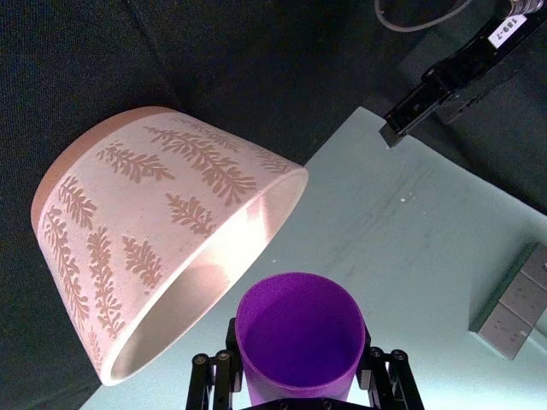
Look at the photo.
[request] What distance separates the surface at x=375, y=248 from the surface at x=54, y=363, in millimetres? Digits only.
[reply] 665
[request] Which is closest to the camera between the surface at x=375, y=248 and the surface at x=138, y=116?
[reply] surface at x=138, y=116
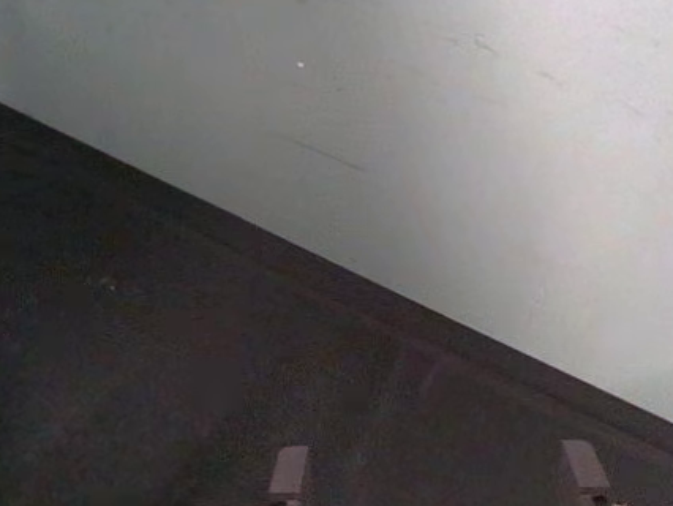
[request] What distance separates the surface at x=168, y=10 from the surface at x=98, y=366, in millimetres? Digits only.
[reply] 561
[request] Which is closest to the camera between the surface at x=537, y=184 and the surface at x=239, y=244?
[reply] surface at x=239, y=244
